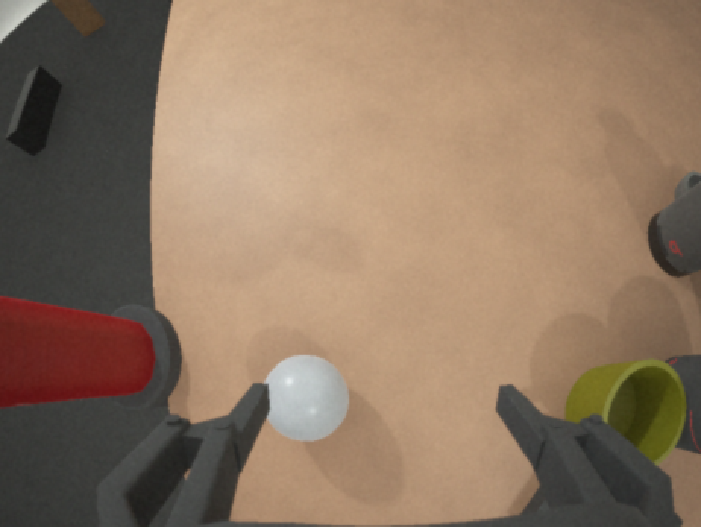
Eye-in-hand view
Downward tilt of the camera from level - 73 degrees
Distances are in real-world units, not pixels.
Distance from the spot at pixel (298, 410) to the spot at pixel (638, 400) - 0.247m
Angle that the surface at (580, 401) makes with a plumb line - 3 degrees
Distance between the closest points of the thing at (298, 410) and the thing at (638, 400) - 0.130m
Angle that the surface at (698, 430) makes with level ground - 90 degrees
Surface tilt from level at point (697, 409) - 90 degrees
